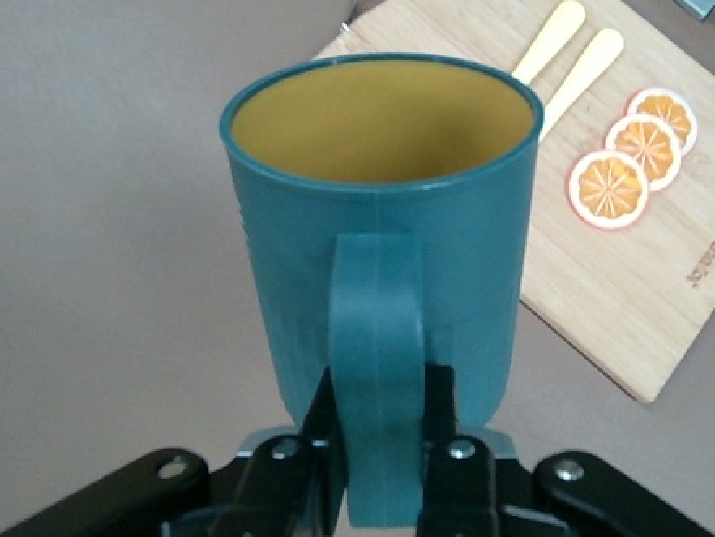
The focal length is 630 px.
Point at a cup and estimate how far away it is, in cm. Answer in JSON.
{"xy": [383, 166], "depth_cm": 19.7}
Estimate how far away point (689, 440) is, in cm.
42.7
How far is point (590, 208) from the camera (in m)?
0.442
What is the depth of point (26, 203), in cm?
40.8
